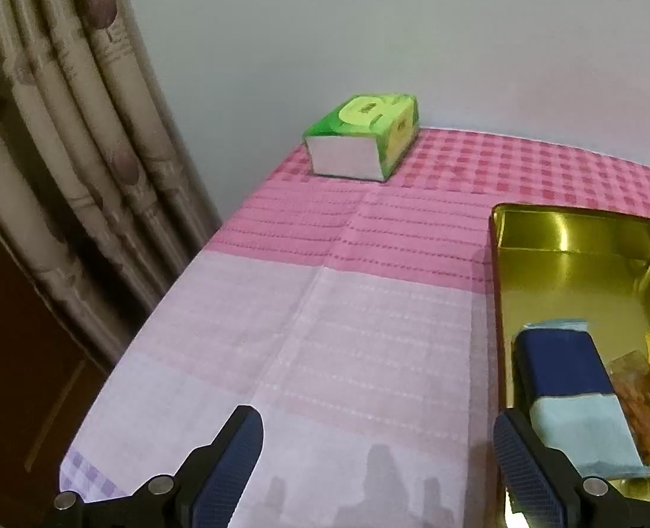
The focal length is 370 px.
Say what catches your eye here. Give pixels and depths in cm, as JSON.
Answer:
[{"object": "desk", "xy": [316, 339], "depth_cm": 26.4}, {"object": "orange snack bag", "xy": [648, 416], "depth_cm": 13.3}, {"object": "blue packet", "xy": [571, 380], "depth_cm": 15.9}, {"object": "green tissue box", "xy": [369, 134], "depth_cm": 36.7}]

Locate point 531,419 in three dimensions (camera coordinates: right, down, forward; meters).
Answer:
(0.105, 0.078, 0.152)

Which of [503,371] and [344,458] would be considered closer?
[503,371]

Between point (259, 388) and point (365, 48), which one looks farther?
point (365, 48)

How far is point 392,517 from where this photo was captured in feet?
0.528

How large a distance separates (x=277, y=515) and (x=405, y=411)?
0.103m

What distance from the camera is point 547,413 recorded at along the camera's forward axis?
144 millimetres

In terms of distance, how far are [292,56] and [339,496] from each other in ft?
1.847

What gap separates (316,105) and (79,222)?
1.603 ft

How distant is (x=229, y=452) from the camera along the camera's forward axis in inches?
3.29

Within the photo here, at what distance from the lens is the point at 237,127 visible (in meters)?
0.654

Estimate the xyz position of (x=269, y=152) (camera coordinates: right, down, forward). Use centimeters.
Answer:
(-10.8, -21.1, 66.2)

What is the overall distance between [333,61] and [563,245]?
0.408 meters

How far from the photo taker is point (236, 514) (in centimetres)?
17.9

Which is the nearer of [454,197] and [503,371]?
[503,371]

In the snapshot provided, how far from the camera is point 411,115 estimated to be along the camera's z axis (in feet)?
1.408

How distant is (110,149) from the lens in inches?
24.14

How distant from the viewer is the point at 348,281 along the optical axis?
298 millimetres
